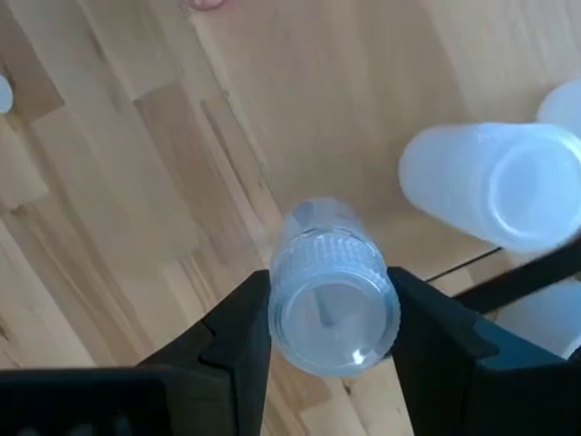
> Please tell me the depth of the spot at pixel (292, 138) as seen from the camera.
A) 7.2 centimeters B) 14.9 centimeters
B
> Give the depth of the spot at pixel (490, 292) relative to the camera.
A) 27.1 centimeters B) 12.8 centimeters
B
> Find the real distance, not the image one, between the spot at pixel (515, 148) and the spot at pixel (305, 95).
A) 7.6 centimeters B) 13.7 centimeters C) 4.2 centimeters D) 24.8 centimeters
A
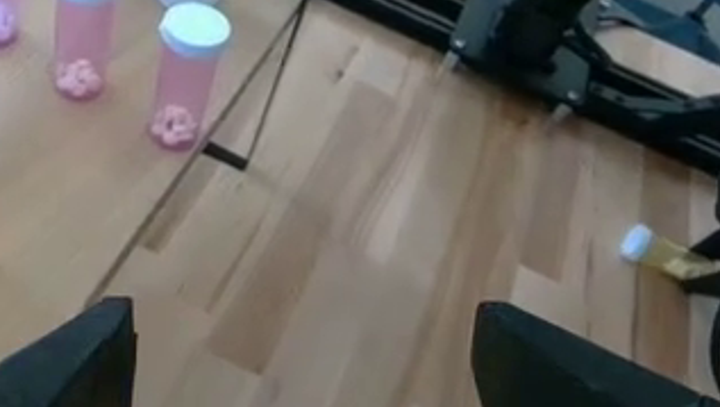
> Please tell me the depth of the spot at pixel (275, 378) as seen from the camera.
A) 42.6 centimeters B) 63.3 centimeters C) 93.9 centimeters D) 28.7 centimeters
A
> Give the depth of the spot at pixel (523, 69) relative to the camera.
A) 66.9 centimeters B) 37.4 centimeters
A
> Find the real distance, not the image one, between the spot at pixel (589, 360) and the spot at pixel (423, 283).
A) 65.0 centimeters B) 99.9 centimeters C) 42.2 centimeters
C
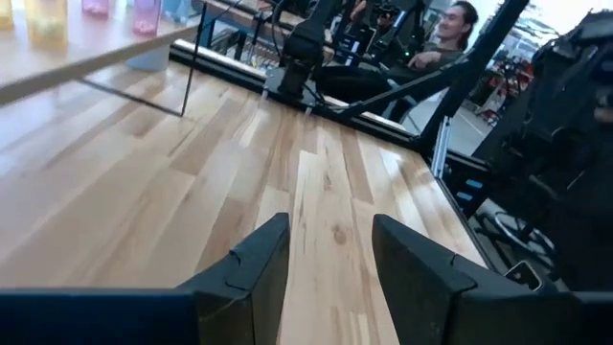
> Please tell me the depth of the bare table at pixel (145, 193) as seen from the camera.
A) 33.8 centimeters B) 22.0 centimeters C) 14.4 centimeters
A
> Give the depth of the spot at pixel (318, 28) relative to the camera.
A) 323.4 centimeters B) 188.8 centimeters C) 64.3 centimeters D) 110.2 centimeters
C
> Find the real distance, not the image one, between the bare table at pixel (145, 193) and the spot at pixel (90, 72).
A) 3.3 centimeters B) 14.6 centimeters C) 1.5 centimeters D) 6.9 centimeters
B
